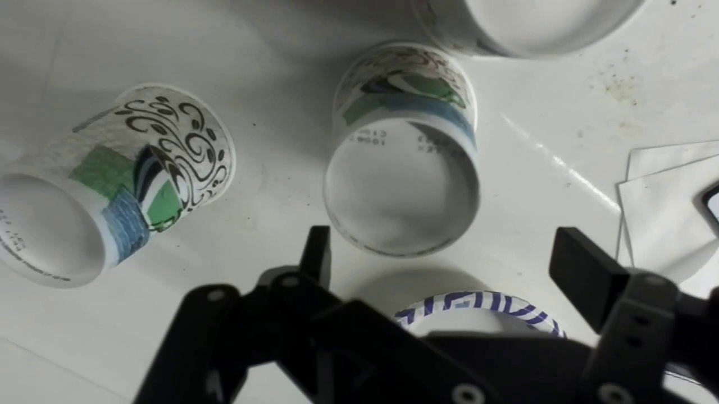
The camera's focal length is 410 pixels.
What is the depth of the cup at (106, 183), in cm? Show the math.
Physical span ≈ 6.4 cm
Endpoints: (72, 129), (145, 244)
Span in the image = √((145 − 72)² + (244 − 129)²) = 136 px
Depth = focal length × physical span ÷ span in the image = 410 × 6.4 ÷ 136 = 19.3 cm
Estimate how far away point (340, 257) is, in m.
0.307
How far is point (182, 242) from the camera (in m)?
0.314
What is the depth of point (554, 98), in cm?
24.2
